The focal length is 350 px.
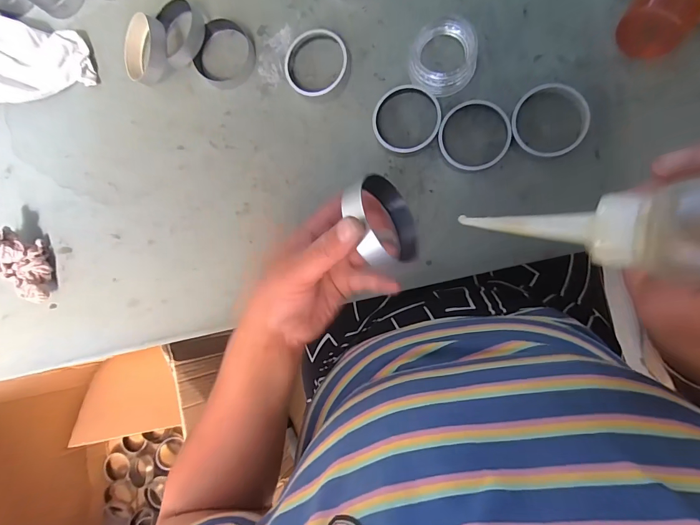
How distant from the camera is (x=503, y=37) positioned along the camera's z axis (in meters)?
0.360

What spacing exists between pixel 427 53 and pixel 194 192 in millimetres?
302

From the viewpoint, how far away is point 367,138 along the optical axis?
38.6cm

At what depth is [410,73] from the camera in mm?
370

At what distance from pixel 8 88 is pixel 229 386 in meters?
0.467

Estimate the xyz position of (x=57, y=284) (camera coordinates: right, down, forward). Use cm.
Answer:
(-37.9, 2.8, 45.8)

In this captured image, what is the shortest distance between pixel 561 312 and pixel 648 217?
29.7 cm

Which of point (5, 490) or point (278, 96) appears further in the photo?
point (5, 490)

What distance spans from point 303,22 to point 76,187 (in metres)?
0.341

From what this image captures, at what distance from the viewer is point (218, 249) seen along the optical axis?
16.56 inches

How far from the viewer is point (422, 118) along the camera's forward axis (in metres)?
0.380

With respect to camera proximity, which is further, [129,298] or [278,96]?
[129,298]

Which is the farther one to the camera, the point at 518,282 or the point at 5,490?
the point at 5,490

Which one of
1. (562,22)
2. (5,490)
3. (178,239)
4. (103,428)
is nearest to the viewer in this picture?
(562,22)

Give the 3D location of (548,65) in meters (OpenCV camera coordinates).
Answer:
(0.198, -0.196, 0.352)

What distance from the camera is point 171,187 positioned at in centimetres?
42.8

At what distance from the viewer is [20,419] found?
2.482 feet

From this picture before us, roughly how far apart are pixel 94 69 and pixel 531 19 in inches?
19.72

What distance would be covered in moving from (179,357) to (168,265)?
18.3 cm

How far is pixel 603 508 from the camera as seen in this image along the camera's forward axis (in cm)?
18.2

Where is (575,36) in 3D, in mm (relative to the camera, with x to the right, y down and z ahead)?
(219, -219, 343)

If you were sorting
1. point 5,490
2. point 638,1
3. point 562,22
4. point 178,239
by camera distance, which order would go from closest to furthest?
point 638,1, point 562,22, point 178,239, point 5,490

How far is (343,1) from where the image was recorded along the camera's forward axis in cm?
38.2
